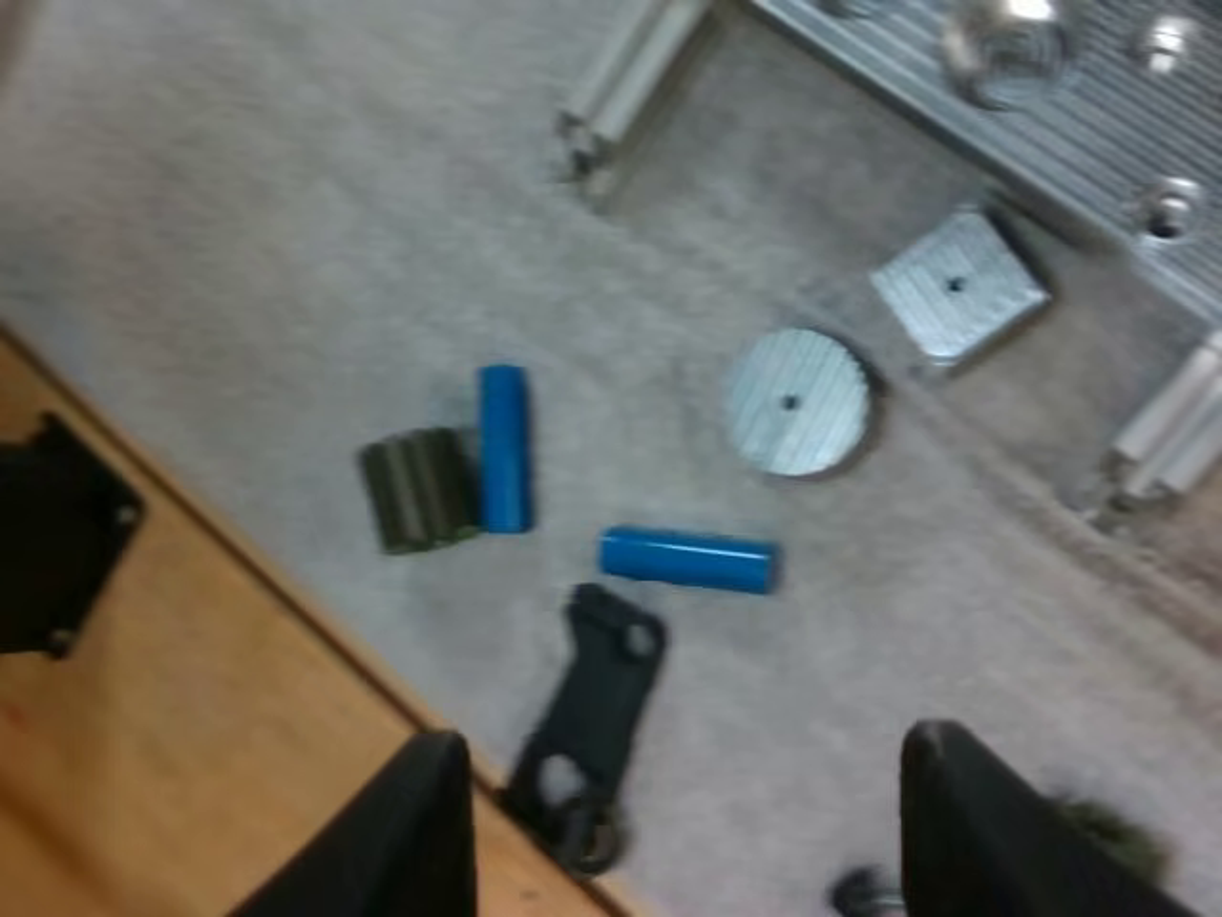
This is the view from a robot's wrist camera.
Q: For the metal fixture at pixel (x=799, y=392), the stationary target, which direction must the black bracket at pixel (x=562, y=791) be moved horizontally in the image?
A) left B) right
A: B)
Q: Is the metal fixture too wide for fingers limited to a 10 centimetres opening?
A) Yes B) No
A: B)
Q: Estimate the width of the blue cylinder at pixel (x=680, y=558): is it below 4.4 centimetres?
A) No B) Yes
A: B)
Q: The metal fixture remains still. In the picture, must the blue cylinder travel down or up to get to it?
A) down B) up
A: B)
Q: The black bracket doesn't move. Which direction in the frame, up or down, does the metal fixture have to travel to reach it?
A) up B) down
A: B)
